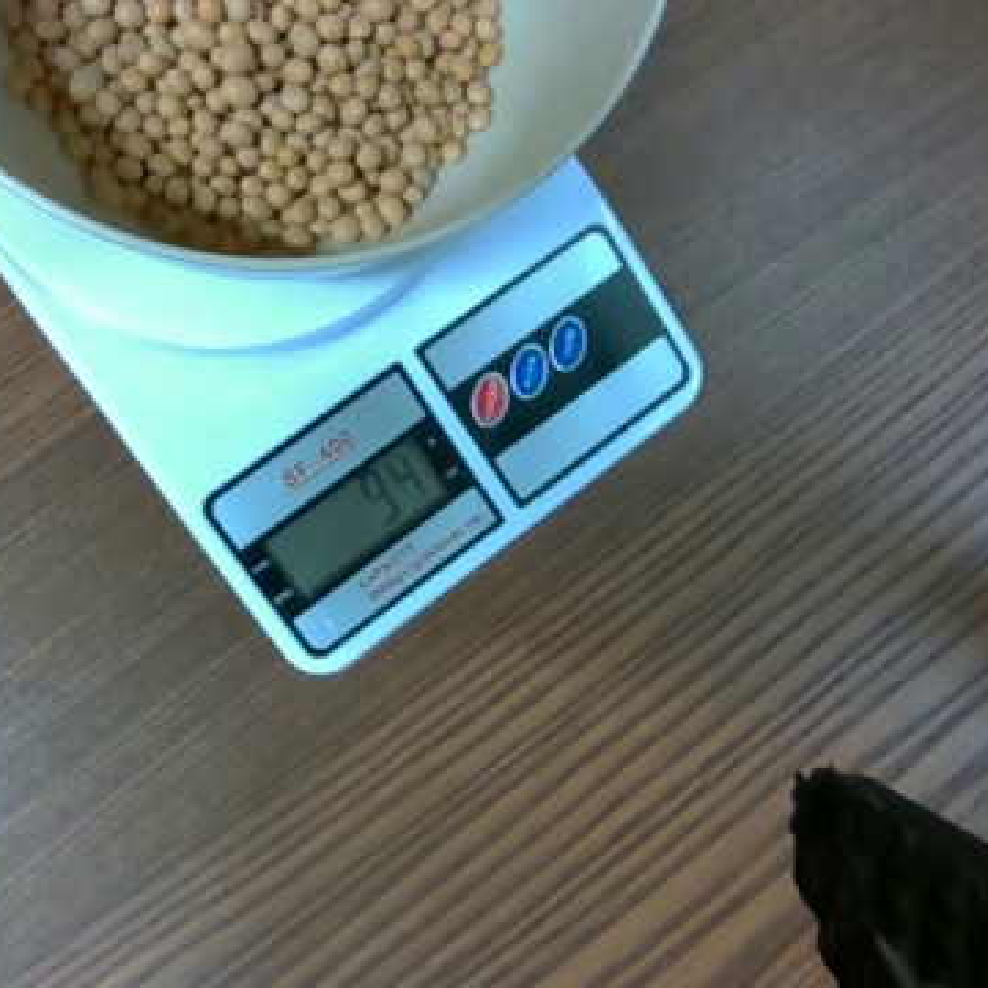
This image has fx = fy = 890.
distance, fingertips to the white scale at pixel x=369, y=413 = 16 cm.
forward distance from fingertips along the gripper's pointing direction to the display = 16 cm.
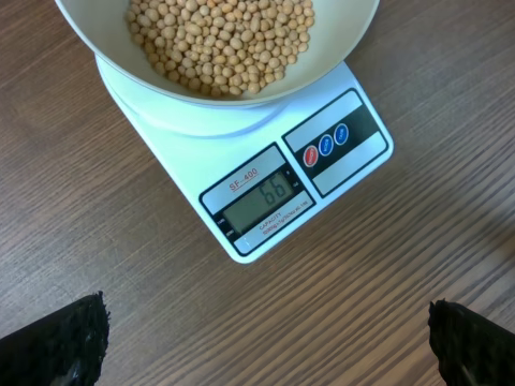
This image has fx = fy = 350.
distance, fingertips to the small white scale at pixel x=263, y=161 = 16 cm.
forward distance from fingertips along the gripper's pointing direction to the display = 16 cm.
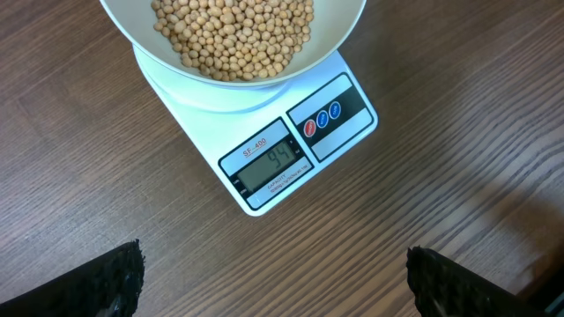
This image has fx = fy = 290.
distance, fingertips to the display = 16 cm.
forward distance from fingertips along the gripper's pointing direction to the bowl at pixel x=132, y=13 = 14 cm.
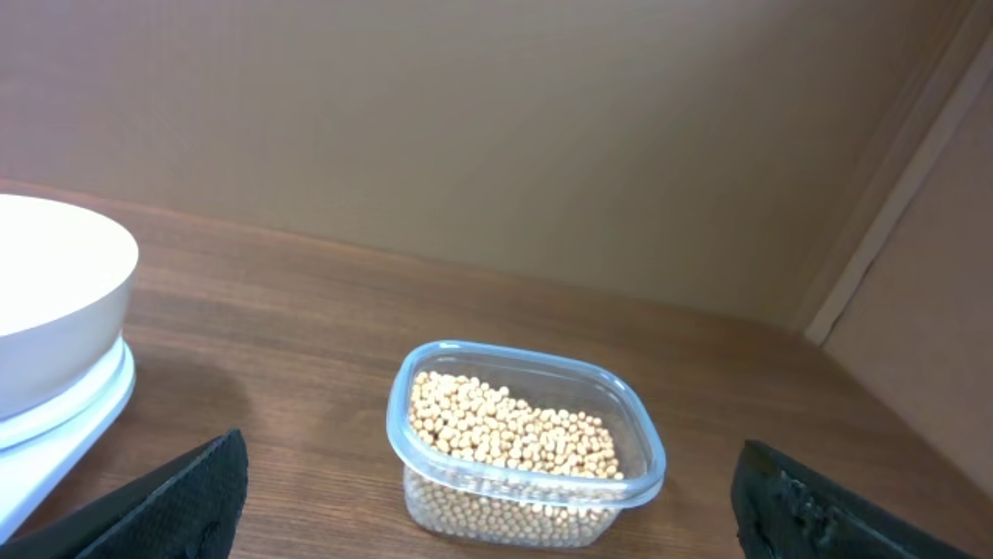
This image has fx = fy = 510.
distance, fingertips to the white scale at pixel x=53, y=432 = 29 cm.
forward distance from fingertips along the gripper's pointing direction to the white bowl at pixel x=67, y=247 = 23 cm.
